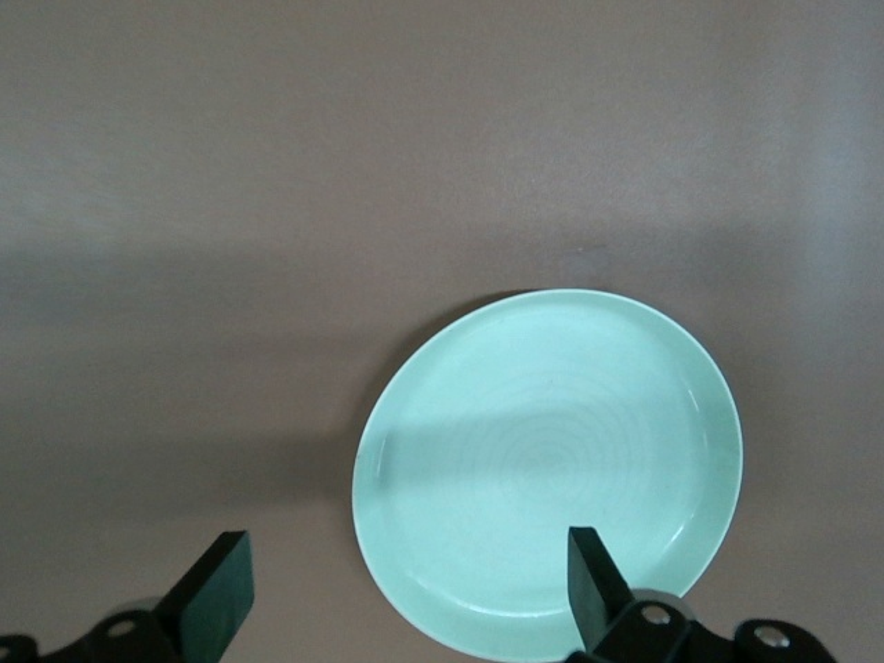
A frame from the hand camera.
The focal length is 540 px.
how far the green plate at <549, 464> from gripper fingers
Tell me briefly.
11.4cm in a straight line.
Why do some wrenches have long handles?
A longer handle gives more leverage, so it takes less force to turn a tight bolt.
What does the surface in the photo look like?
It is a plain, smooth, greyish-brown surface with soft shadows and a slight sheen.
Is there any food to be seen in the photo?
No, there isn't any.
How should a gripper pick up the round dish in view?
Grip it gently by the rim.
